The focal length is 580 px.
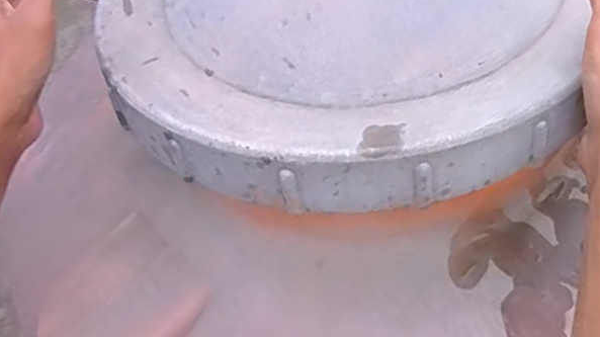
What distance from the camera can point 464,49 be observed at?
39.0 cm

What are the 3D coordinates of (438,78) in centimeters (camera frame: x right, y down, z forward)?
(9.6, -6.2, 38.5)

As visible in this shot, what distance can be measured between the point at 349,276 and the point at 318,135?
142 mm

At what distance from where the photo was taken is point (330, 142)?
364 mm

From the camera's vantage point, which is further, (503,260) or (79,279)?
(79,279)

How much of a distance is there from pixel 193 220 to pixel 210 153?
0.148 metres

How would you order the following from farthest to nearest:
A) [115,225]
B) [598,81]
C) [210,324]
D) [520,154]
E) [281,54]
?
[115,225] > [210,324] > [281,54] > [520,154] > [598,81]

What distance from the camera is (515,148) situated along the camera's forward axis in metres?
0.359

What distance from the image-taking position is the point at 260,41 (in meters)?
0.421

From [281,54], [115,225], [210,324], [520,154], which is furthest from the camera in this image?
[115,225]

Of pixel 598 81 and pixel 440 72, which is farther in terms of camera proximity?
pixel 440 72

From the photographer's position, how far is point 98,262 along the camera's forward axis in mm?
523

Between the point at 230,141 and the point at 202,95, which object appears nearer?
the point at 230,141

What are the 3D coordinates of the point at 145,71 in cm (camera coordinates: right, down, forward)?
(-11.0, -7.2, 44.2)

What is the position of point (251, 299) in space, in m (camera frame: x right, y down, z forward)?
(-0.036, 0.102, 0.473)

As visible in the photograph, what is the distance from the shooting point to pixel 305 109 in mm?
392

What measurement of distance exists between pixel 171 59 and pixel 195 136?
9.4cm

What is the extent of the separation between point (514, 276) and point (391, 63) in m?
0.194

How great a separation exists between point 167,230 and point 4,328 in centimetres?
132.3

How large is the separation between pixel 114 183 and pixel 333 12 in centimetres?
27.9

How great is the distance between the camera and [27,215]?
58.4cm

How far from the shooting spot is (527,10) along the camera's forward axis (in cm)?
40.5

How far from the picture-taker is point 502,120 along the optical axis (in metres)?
0.345
